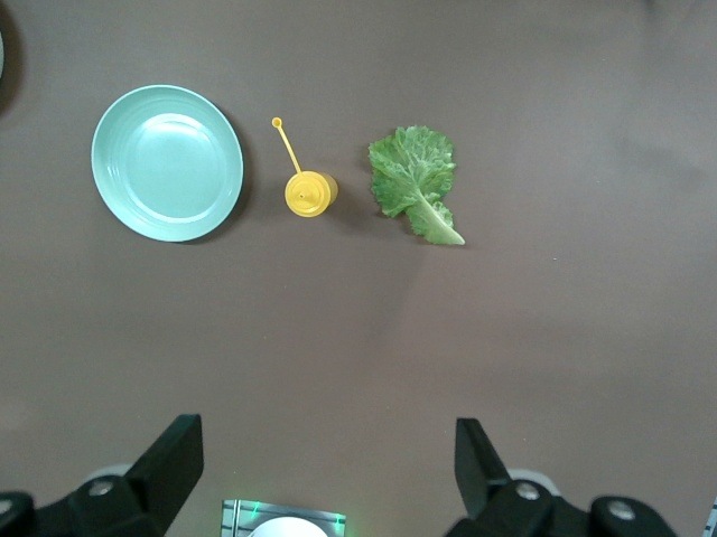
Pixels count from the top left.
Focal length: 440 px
How far in front of the tool tip does the yellow bottle near x=310, y=190 sit along the tool axis, ignoring sideways offset?
Depth-wise, along the approach, the yellow bottle near x=310, y=190 lies in front of the fingers by 290 millimetres.
How far left or right should I steer the arm to line up with the yellow bottle near x=310, y=190?
The off-center distance of the yellow bottle near x=310, y=190 from the gripper centerline is 38 millimetres left.
Figure out if the end effector must move up or down in its own image frame to point at the yellow bottle near x=310, y=190.
As shown by the wrist cam, the gripper reaches the yellow bottle near x=310, y=190 in aim by moving up.
